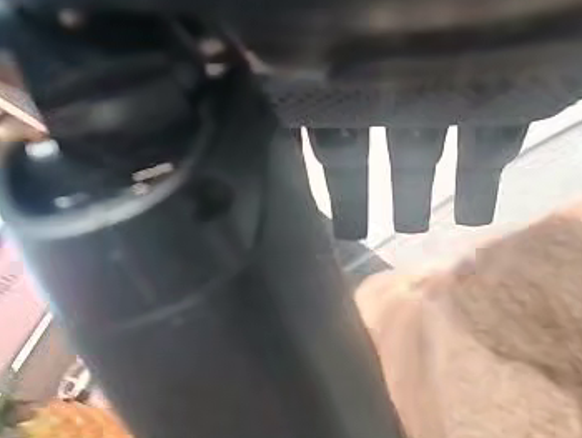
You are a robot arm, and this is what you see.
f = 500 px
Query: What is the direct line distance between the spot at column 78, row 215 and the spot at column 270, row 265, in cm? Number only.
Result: 2.1
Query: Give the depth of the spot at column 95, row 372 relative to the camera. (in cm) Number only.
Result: 6.6
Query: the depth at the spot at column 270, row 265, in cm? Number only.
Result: 6.3
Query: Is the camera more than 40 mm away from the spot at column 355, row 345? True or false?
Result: True.
